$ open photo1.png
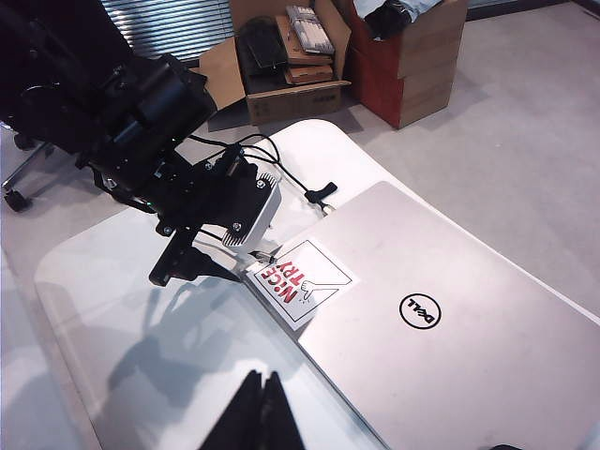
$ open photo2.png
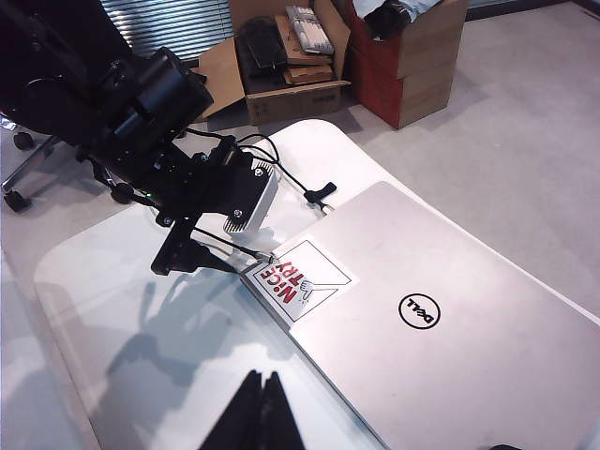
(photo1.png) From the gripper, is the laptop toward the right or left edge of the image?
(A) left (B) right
B
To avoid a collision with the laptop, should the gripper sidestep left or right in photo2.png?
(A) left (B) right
A
